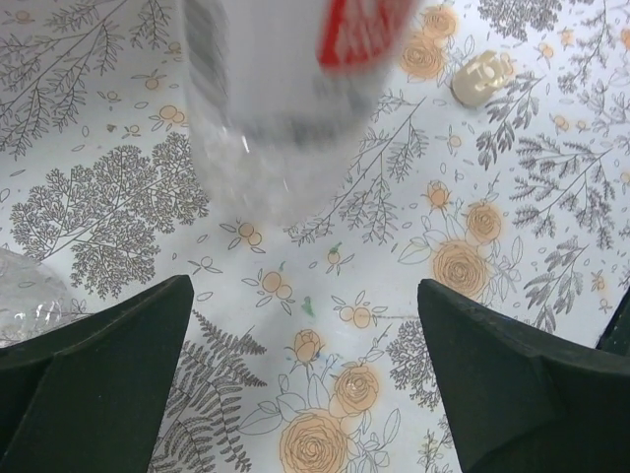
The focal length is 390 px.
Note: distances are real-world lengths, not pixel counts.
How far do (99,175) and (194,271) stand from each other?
0.277ft

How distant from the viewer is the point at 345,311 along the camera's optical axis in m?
0.24

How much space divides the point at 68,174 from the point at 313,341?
0.18m

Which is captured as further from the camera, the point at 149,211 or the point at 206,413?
the point at 149,211

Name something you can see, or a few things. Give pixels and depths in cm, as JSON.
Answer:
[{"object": "loose pale cap", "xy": [484, 77], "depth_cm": 28.0}]

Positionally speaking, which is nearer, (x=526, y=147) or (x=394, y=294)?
(x=394, y=294)

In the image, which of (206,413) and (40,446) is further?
(206,413)

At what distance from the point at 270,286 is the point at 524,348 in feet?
0.57

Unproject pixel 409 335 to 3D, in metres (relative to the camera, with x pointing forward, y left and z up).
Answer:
(0.246, -0.065, -0.061)

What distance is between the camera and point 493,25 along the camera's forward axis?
0.32m

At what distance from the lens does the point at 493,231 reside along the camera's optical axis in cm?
27.5

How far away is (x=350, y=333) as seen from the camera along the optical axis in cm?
24.0

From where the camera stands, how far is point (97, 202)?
234 mm

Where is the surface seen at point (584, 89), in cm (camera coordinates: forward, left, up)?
(32.4, -23.5, 12.8)

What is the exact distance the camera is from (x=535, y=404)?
0.07 meters

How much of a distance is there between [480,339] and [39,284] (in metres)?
0.23

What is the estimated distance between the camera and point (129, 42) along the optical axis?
0.26 metres

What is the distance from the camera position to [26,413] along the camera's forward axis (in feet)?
0.21
